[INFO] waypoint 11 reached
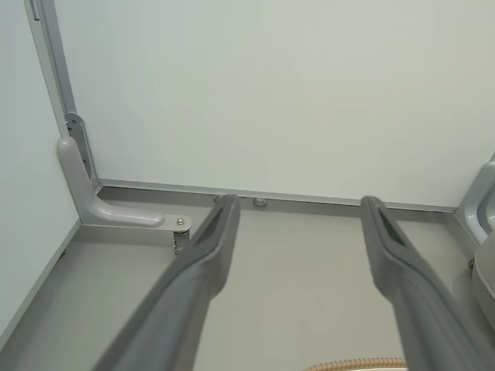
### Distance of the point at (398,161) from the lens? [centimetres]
~69.1 centimetres

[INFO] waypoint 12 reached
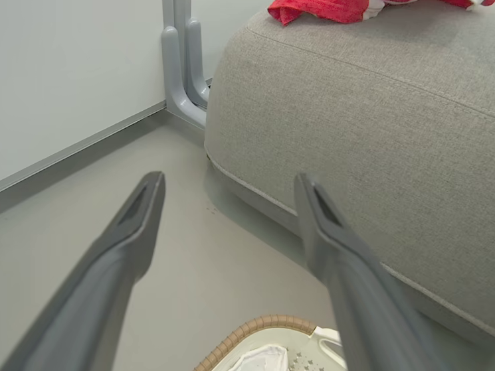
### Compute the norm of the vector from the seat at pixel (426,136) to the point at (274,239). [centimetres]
~25.9 centimetres

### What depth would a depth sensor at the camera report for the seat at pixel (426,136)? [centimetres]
~34.1 centimetres

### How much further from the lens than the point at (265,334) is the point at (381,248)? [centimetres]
~8.4 centimetres

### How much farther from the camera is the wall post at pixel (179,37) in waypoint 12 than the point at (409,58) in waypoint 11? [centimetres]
9.0 centimetres

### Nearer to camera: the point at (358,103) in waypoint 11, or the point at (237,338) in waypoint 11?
the point at (237,338) in waypoint 11

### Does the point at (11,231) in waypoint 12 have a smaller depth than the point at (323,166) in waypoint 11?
yes

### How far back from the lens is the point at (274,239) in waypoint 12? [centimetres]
~51.6 centimetres

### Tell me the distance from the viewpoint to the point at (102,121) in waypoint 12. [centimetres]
~61.0 centimetres

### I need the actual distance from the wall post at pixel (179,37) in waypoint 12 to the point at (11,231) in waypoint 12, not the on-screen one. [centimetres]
~46.7 centimetres

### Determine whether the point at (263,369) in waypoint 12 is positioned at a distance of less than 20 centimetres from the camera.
no

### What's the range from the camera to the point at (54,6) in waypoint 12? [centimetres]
~44.1 centimetres

